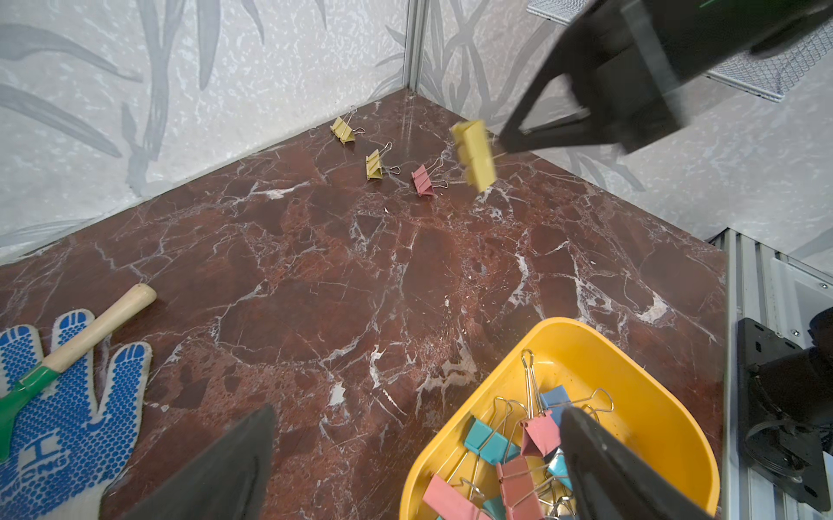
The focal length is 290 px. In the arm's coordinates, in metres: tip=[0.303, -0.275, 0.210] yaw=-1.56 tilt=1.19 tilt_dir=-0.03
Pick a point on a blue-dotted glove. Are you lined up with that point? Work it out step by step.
Blue-dotted glove: at (73, 439)
Going straight down, the gripper lands at: (386, 489)
Gap right in the picture ≈ -0.251 m
Gap up in the picture ≈ 0.027 m
Picture right, in the arm's axes = (cos(yaw), sin(yaw)) = (cos(-1.56), sin(-1.56)) = (0.011, -1.000)
Picture up, in the arm's axes = (-sin(yaw), cos(yaw)) = (1.000, 0.011)
Move = gap right × picture right + gap up × picture up = -0.251 × (0.011, -1.000) + 0.027 × (1.000, 0.011) = (0.024, 0.251) m
New position = tip + move = (0.303, -0.275) + (0.024, 0.251) = (0.327, -0.024) m
Distance to move = √(0.024² + 0.251²) = 0.252 m
Lined up (within 0.02 m)? 0.252 ≥ 0.02, so no
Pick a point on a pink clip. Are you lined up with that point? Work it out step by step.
Pink clip: at (542, 434)
Going straight down, the gripper lands at: (386, 489)
Gap right in the picture ≈ 0.130 m
Gap up in the picture ≈ 0.035 m
Picture right, in the arm's axes = (cos(yaw), sin(yaw)) = (cos(-1.56), sin(-1.56)) = (0.011, -1.000)
Picture up, in the arm's axes = (-sin(yaw), cos(yaw)) = (1.000, 0.011)
Move = gap right × picture right + gap up × picture up = 0.130 × (0.011, -1.000) + 0.035 × (1.000, 0.011) = (0.036, -0.130) m
New position = tip + move = (0.303, -0.275) + (0.036, -0.130) = (0.339, -0.405) m
Distance to move = √(0.036² + (-0.130)²) = 0.135 m
Lined up (within 0.02 m)? 0.135 ≥ 0.02, so no
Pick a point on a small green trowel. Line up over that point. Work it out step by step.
Small green trowel: at (140, 297)
Going straight down, the gripper lands at: (386, 489)
Gap right in the picture ≈ -0.259 m
Gap up in the picture ≈ 0.142 m
Picture right, in the arm's axes = (cos(yaw), sin(yaw)) = (cos(-1.56), sin(-1.56)) = (0.011, -1.000)
Picture up, in the arm's axes = (-sin(yaw), cos(yaw)) = (1.000, 0.011)
Move = gap right × picture right + gap up × picture up = -0.259 × (0.011, -1.000) + 0.142 × (1.000, 0.011) = (0.139, 0.261) m
New position = tip + move = (0.303, -0.275) + (0.139, 0.261) = (0.442, -0.014) m
Distance to move = √(0.139² + 0.261²) = 0.296 m
Lined up to begin with (within 0.02 m)? 0.296 ≥ 0.02, so no
